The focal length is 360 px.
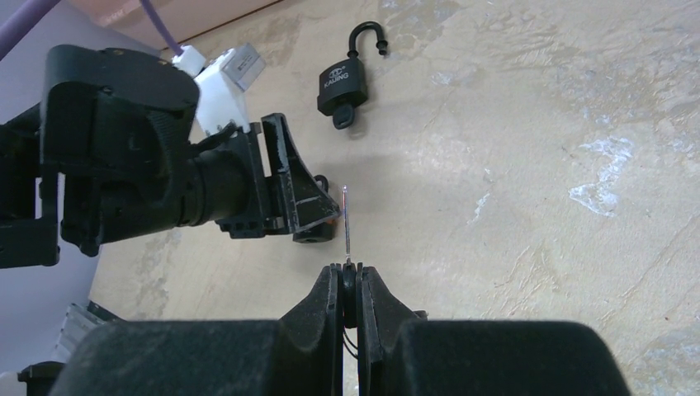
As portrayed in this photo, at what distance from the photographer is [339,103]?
39.1cm

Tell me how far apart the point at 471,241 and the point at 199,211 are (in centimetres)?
21.6

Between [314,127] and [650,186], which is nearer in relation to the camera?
[650,186]

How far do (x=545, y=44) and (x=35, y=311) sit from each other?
0.859 m

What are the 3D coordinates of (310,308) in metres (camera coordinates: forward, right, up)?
(0.092, -0.012, -0.027)

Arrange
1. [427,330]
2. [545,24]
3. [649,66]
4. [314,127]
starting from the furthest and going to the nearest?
1. [314,127]
2. [545,24]
3. [649,66]
4. [427,330]

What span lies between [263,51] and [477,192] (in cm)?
38.8

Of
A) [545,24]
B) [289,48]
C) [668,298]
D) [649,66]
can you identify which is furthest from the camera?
[289,48]

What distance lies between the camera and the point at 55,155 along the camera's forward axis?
184 mm

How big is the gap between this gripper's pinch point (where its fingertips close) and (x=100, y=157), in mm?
154

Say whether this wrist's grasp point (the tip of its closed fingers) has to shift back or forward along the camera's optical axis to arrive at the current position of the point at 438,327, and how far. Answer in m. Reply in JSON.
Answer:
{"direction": "back", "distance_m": 0.115}

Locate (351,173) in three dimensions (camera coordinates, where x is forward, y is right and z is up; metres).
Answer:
(0.385, -0.006, 0.031)

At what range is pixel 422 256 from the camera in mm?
320

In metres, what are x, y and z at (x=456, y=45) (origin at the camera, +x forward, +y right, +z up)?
(0.350, 0.098, 0.154)

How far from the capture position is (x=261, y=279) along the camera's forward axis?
42.1cm

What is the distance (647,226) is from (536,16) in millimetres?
200

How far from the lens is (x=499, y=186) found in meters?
0.297

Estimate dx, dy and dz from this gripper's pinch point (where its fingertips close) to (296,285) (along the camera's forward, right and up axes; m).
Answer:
(0.242, -0.063, -0.063)

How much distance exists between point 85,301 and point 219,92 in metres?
0.622

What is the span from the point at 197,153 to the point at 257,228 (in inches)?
2.98

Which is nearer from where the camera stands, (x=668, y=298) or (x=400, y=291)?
(x=668, y=298)

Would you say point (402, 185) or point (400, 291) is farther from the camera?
point (402, 185)

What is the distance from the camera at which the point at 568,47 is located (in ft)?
0.960

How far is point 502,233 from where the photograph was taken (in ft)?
0.943

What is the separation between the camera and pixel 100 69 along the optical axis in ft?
0.575

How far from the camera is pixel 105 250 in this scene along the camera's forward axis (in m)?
0.653

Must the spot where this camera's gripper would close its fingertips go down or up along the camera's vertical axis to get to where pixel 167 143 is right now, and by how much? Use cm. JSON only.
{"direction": "up", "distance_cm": 6.0}
